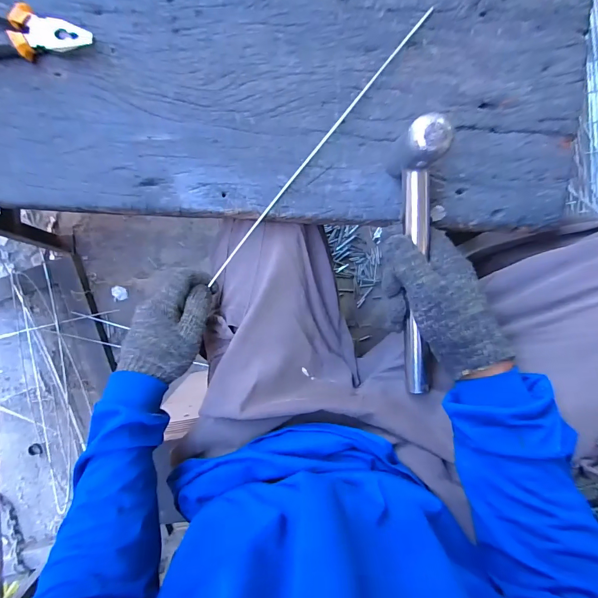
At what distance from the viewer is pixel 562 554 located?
286mm

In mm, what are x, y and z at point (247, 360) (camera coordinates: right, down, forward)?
(-59, 70, 396)

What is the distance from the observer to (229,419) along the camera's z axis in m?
0.38

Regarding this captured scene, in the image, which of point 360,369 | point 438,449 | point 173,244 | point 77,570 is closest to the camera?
point 77,570

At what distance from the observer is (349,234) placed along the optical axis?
80.0 cm

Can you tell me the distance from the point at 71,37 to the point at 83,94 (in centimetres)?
5.3

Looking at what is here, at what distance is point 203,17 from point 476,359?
442mm

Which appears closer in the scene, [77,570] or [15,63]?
[77,570]

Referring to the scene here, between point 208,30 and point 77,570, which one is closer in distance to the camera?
point 77,570

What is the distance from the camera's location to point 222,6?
1.293 ft

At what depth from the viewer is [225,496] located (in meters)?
0.35

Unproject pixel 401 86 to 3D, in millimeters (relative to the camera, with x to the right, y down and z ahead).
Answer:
(106, -223, 402)

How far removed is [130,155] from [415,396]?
1.357 ft

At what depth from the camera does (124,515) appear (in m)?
0.30

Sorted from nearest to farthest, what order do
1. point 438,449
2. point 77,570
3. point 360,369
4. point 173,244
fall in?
point 77,570 < point 438,449 < point 360,369 < point 173,244

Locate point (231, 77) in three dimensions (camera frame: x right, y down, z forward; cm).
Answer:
(-7.6, -23.9, 40.0)

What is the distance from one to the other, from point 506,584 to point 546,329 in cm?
22.5

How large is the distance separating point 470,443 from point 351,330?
19.56 inches

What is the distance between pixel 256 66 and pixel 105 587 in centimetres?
51.7

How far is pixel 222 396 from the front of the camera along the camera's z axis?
0.38 meters

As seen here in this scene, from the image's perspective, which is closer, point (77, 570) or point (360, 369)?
point (77, 570)

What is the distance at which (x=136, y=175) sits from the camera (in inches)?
15.68

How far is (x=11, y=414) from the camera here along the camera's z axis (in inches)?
31.74
